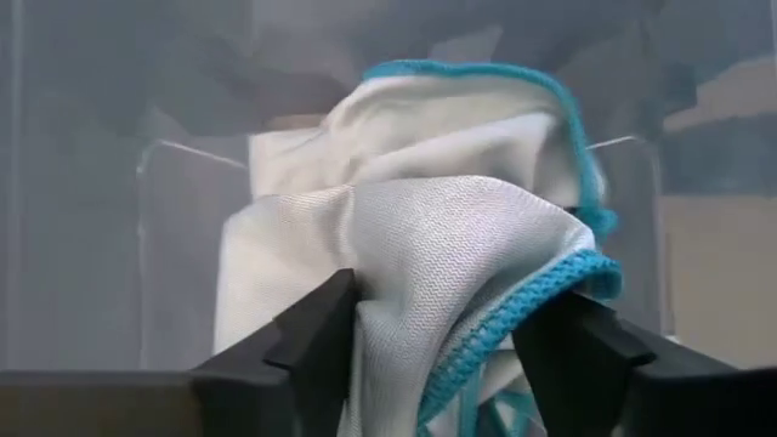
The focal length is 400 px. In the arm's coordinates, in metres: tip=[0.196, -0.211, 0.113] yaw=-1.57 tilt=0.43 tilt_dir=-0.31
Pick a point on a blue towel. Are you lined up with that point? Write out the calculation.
Blue towel: pixel (437, 243)
Where the gripper would land: (428, 292)
Error right in the picture ~ -0.004 m
Error up in the picture ~ 0.014 m
Picture right, in the arm's axes = (cos(yaw), sin(yaw)) = (cos(-1.57), sin(-1.57)) = (0.001, -1.000)
Picture up, in the arm's axes = (-sin(yaw), cos(yaw)) = (1.000, 0.001)
Move = error right * picture right + error up * picture up = -0.004 * (0.001, -1.000) + 0.014 * (1.000, 0.001) = (0.014, 0.004) m
New position = tip + move = (0.196, -0.211) + (0.014, 0.004) = (0.210, -0.207) m
Distance to move = sqrt(0.014**2 + 0.004**2) = 0.015 m
Lined up (within 0.02 m)? 0.015 < 0.02, so yes
